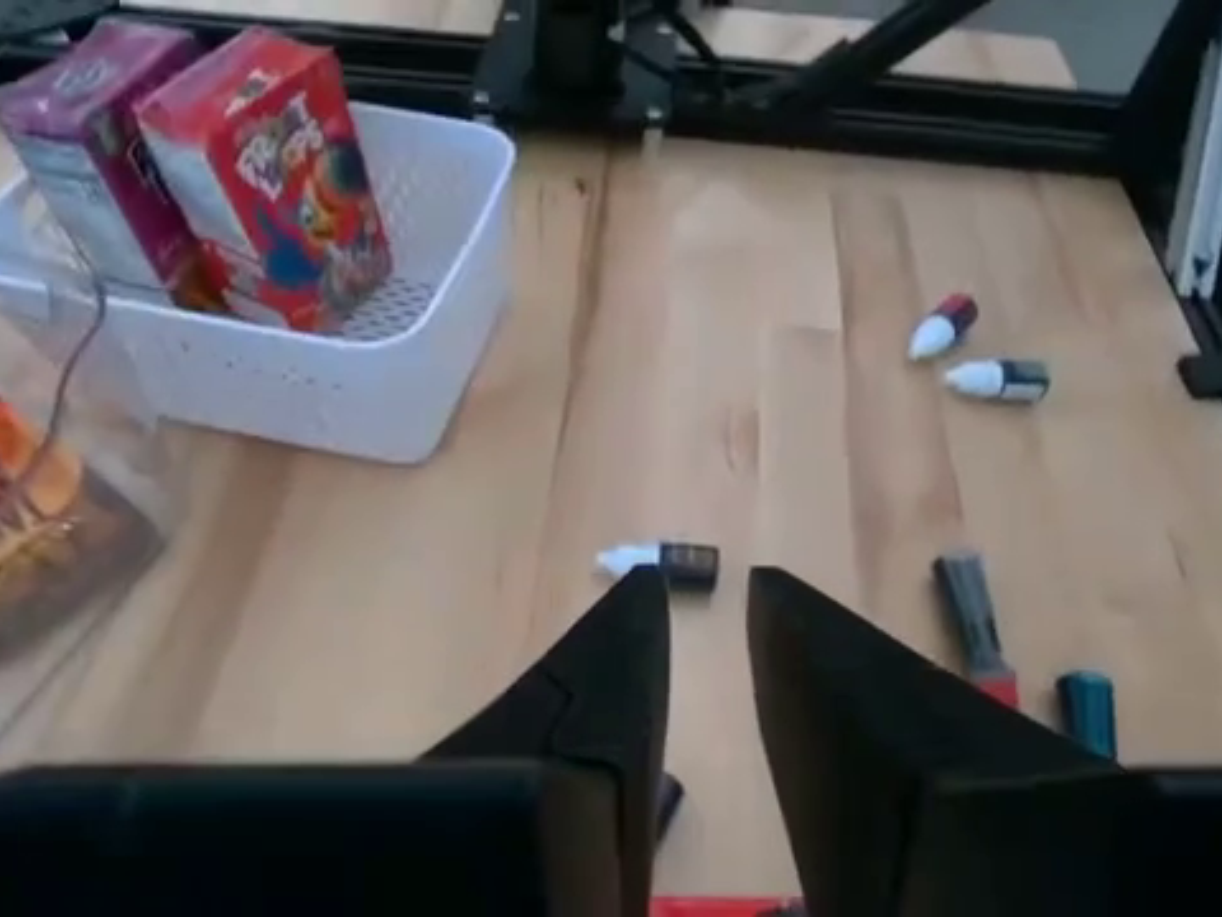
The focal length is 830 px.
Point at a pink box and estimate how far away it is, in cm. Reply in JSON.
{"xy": [82, 154], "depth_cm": 30.4}
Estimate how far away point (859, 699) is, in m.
0.069
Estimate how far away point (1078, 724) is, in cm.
30.1
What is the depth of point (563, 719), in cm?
6.6
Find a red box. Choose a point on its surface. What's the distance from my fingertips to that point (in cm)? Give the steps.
Where the fingertips would meet: pixel (712, 610), depth ≈ 11.0 cm
Red box: pixel (286, 179), depth ≈ 33.8 cm
Ahead = object depth − fingertip depth = 33.8 − 11.0 = 22.8 cm
Right of the fingertips ≈ -15.4 cm
Down from the fingertips ≈ -13.7 cm
Straight-line distance = √(ahead² + right² + down²) = √(22.8² + (-15.4)² + (-13.7)²) = 30.7 cm
